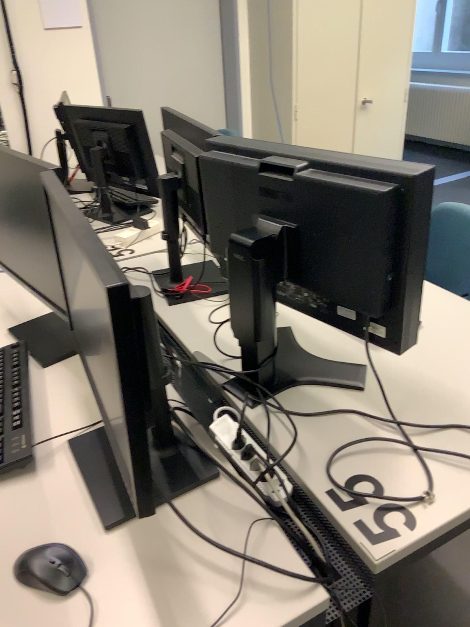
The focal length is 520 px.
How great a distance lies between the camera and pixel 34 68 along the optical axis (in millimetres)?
2934

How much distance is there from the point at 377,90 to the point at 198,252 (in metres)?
2.33

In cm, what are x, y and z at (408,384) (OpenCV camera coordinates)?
(40, 18, 119)

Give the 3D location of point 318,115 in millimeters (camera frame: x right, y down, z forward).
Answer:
(551, -1251, 3398)

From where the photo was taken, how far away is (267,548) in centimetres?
83

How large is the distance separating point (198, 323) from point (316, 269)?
53 centimetres

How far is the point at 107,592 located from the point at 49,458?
34 centimetres

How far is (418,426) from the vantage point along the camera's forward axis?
1066 mm

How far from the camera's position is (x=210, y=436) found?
1.07 m

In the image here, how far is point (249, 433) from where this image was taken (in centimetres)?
107

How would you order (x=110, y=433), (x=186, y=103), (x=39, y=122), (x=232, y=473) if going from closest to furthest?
(x=110, y=433) < (x=232, y=473) < (x=39, y=122) < (x=186, y=103)

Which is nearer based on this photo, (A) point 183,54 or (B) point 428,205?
(B) point 428,205

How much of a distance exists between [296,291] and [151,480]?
0.50 meters

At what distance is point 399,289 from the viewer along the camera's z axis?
96 cm

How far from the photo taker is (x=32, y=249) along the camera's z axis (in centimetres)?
136

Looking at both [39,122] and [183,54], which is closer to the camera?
[39,122]

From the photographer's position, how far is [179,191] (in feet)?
4.98

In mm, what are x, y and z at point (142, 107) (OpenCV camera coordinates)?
(-615, -1329, 3475)

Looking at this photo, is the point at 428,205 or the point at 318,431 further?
the point at 318,431

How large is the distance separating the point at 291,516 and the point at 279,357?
39 cm

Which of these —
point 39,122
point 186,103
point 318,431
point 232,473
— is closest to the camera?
point 232,473

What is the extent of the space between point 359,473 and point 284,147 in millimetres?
685

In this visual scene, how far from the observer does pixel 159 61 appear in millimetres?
3430
